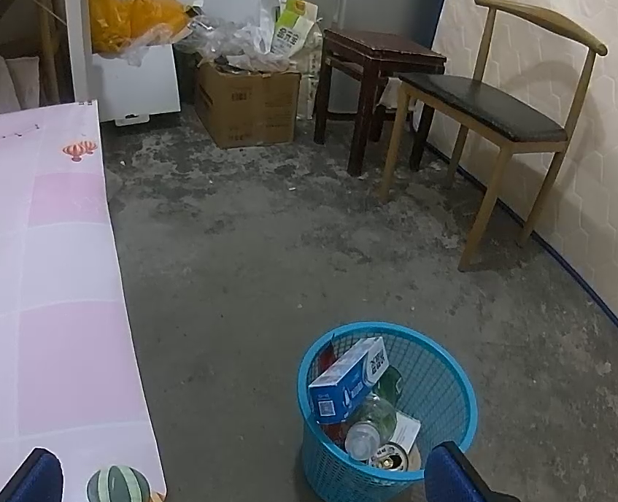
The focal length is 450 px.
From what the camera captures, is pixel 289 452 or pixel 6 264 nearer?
pixel 6 264

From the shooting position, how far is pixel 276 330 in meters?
0.902

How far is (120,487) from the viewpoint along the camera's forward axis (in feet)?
0.567

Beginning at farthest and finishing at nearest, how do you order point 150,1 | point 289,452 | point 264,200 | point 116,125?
point 116,125 → point 150,1 → point 264,200 → point 289,452

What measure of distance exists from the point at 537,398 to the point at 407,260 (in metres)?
0.479

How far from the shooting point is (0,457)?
16.6 centimetres

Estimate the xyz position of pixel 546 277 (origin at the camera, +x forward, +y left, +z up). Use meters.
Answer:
(1.211, -0.712, -0.050)

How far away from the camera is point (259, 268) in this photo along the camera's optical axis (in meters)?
1.048

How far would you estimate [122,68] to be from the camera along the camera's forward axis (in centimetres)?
148.1

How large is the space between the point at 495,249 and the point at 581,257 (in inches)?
11.45

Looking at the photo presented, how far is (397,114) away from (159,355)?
0.891 m

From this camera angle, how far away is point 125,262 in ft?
3.309

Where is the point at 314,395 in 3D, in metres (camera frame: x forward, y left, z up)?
(0.469, -0.008, -0.155)

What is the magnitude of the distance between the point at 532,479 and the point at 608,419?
1.032 feet

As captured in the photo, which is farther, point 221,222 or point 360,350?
point 221,222

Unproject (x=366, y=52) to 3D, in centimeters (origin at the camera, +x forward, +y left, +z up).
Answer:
(125.4, -18.8, 60.0)

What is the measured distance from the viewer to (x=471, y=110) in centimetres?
98.6

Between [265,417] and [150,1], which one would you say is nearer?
[265,417]

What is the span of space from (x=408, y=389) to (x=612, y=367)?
0.717 meters

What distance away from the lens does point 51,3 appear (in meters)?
1.183

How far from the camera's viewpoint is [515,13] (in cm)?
109.7

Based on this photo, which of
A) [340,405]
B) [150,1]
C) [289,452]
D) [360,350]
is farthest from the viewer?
[150,1]

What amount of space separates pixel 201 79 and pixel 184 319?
42.41 inches
